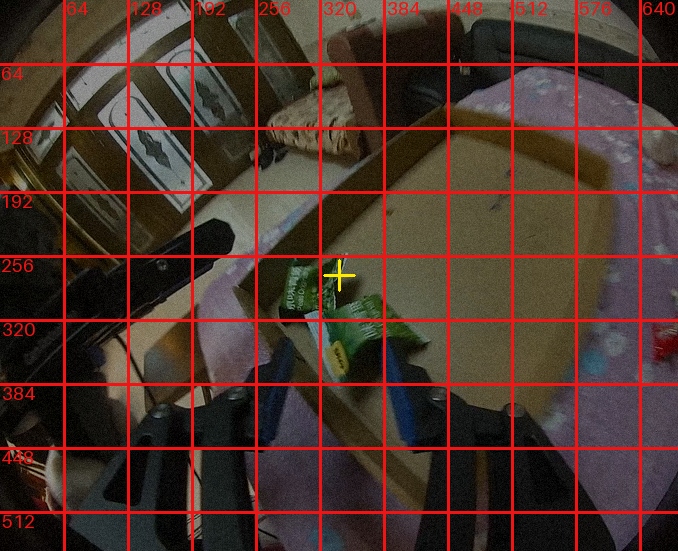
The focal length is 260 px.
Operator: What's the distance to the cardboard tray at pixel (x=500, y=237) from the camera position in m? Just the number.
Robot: 0.165
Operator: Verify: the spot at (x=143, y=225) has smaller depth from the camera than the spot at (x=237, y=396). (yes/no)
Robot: No.
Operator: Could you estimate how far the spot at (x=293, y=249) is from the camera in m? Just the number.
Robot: 0.219
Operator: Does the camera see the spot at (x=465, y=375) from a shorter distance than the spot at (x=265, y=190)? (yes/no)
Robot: Yes.
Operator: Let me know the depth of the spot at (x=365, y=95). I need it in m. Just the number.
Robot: 0.999
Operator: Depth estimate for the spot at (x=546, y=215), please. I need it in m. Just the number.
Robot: 0.156
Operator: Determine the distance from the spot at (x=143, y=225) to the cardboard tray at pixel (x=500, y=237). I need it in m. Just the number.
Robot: 3.072
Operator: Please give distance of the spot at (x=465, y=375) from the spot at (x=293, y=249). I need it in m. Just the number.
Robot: 0.163
